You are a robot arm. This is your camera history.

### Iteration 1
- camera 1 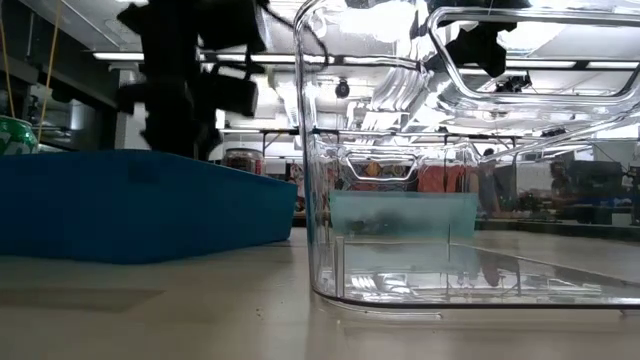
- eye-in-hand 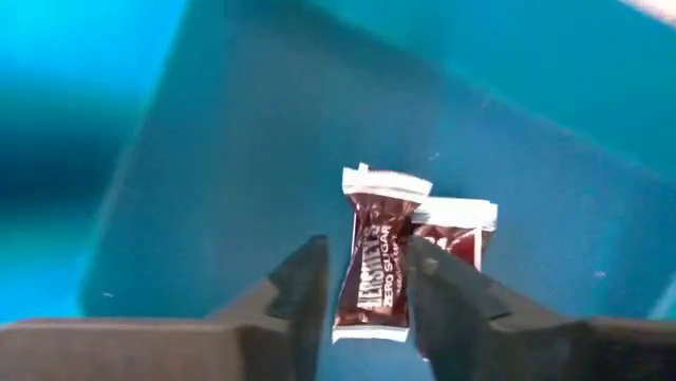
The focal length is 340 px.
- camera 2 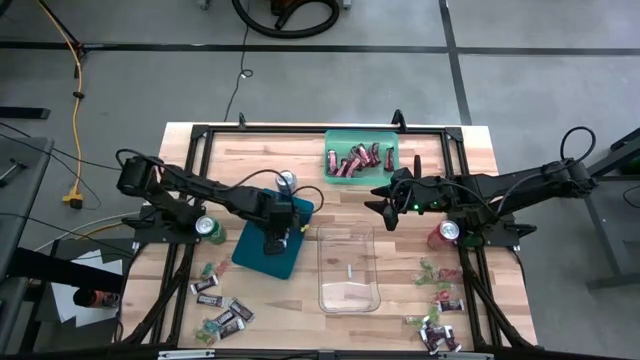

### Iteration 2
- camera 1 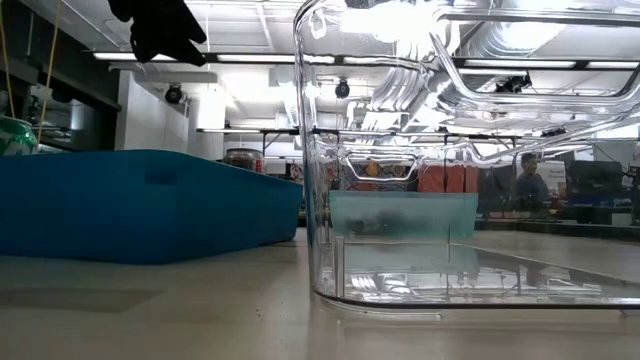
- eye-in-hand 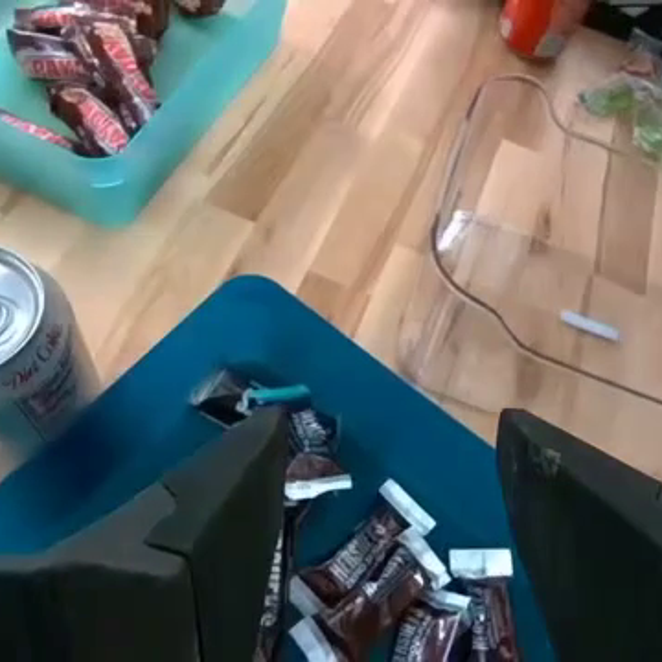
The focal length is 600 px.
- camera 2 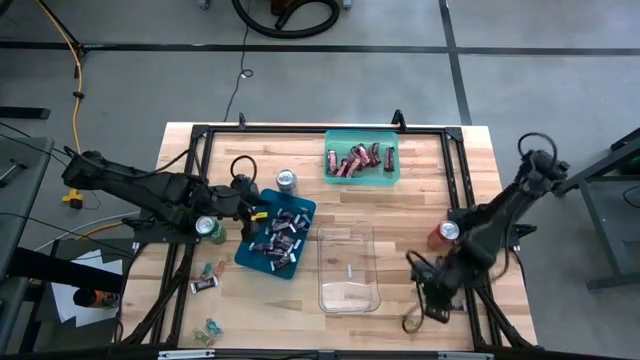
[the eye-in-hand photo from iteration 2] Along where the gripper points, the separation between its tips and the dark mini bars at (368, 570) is 5 inches.
